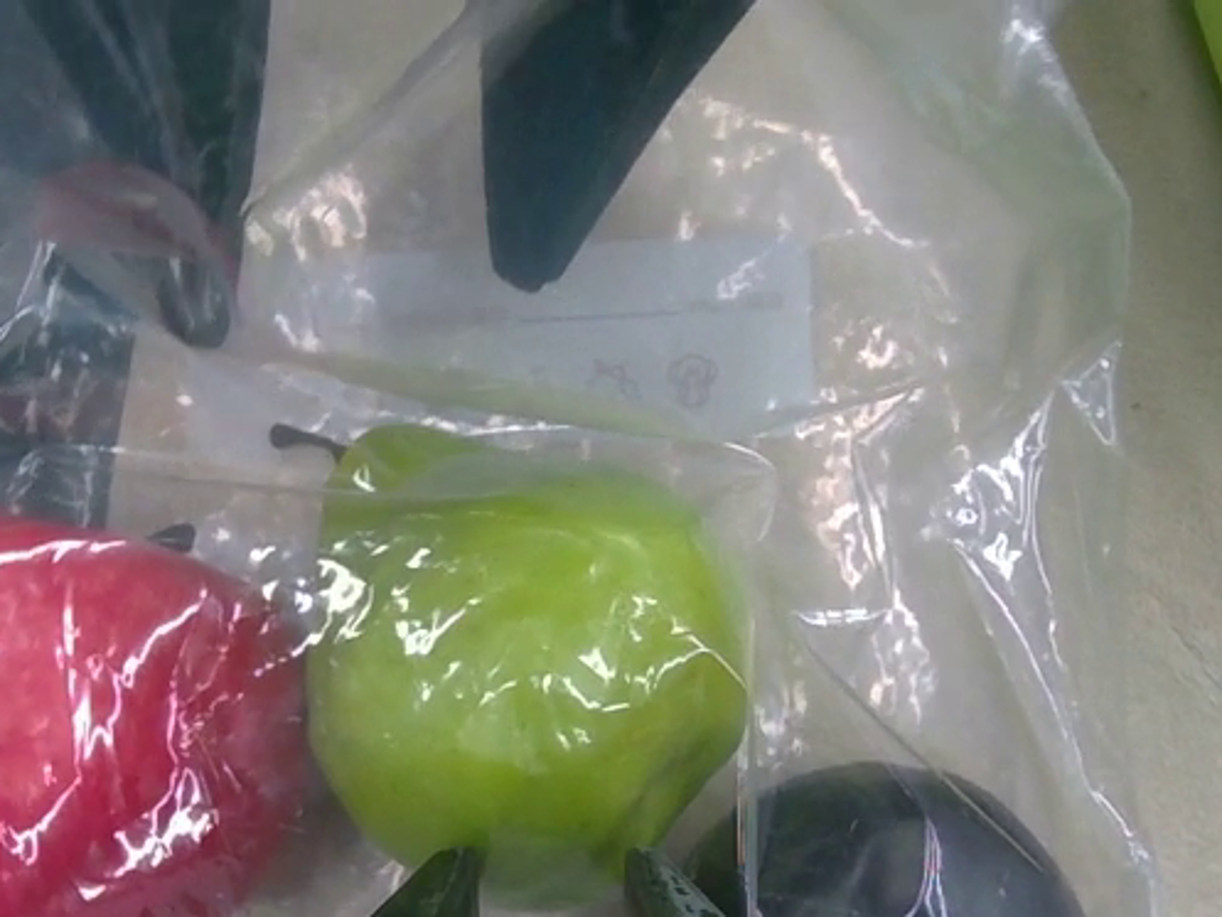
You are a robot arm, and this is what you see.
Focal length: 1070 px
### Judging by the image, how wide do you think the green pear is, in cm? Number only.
6.4

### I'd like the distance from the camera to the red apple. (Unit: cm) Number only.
14.0

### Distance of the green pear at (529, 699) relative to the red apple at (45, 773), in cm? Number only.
6.5

